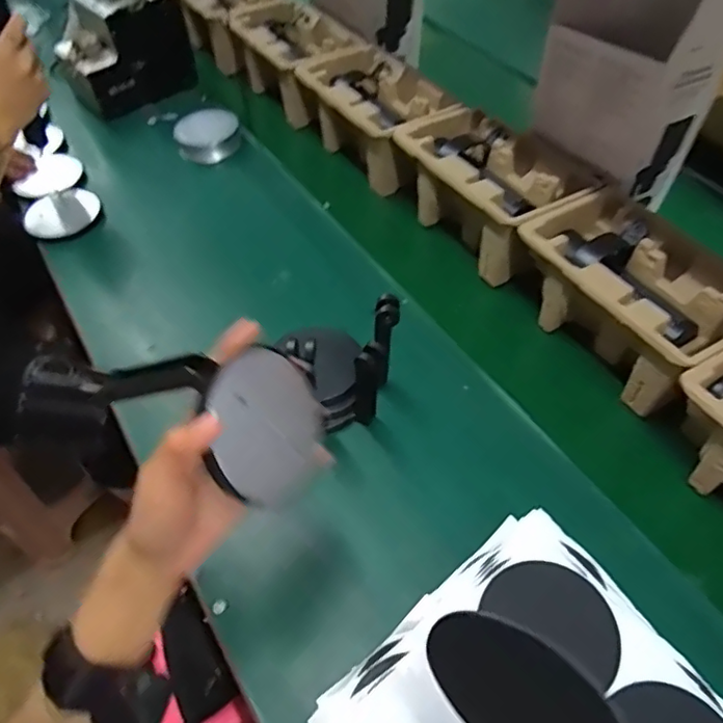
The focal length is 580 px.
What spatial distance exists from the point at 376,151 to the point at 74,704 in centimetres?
66.5

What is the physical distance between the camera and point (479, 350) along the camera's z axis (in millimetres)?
783

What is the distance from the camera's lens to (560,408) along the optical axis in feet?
2.339

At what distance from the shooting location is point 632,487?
639mm

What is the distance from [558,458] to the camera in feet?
1.805

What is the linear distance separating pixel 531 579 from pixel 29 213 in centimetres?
75.1

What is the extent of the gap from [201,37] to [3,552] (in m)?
1.093

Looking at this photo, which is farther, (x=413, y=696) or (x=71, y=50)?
(x=71, y=50)

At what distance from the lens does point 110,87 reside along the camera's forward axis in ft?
2.947

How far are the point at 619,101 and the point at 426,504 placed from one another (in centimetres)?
47.6

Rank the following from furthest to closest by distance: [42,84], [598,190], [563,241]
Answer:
[42,84] → [598,190] → [563,241]

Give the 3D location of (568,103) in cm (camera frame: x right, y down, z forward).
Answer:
(23.8, -29.6, 66.9)

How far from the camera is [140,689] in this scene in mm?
332

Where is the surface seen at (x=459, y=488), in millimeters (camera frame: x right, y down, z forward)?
(94, 122, 560)

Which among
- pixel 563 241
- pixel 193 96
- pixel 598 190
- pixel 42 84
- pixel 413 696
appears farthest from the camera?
pixel 193 96

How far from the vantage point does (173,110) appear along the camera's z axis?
3.136 ft

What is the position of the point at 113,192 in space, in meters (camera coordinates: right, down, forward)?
(-0.362, -0.246, 0.850)

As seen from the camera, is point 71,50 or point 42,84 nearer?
point 42,84

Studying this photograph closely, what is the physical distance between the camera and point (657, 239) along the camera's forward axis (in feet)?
2.015

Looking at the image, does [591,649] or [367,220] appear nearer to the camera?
[591,649]

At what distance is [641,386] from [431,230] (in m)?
0.347

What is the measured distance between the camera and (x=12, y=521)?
1.204 m

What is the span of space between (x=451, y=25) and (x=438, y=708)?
182.1cm
